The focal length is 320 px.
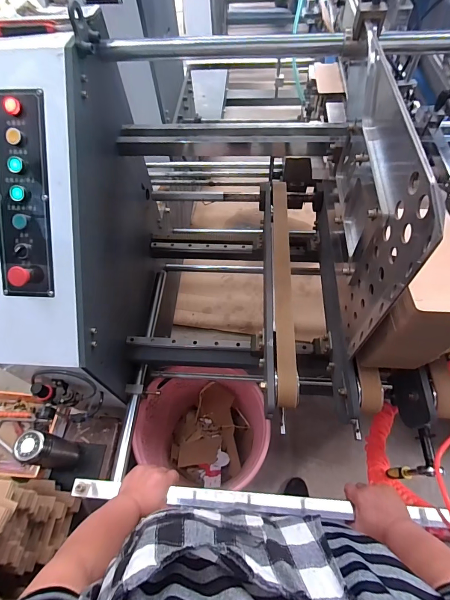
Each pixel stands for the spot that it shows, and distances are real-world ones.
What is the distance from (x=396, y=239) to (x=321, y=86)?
1016 mm

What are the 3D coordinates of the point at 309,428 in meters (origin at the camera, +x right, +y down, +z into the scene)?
(0.334, 0.509, 1.284)

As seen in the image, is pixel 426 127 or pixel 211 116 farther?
pixel 211 116

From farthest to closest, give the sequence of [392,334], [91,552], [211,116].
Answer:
[211,116]
[392,334]
[91,552]

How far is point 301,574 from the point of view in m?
0.263

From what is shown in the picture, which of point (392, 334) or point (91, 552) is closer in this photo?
point (91, 552)

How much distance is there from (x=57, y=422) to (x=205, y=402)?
513mm

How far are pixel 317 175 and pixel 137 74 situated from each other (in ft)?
2.194

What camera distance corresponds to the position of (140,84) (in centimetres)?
107.3

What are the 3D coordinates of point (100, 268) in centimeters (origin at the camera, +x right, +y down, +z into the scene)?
(-29.6, -7.5, 77.0)

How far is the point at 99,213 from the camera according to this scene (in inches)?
29.35

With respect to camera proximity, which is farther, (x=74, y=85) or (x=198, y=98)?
(x=198, y=98)

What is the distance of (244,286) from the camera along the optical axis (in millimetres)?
1635

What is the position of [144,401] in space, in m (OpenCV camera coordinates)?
(-0.251, 0.318, 1.014)

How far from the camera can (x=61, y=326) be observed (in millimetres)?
702

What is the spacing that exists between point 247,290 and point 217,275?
18.1 cm

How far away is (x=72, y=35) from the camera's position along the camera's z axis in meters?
0.617

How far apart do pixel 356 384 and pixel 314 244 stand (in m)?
0.487

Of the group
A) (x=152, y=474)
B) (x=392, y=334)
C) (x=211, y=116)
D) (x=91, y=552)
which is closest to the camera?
(x=91, y=552)

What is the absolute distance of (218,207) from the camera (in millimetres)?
1920

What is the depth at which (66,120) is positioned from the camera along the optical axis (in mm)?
628

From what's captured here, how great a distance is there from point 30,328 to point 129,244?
359mm

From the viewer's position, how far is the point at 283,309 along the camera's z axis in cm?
77.3
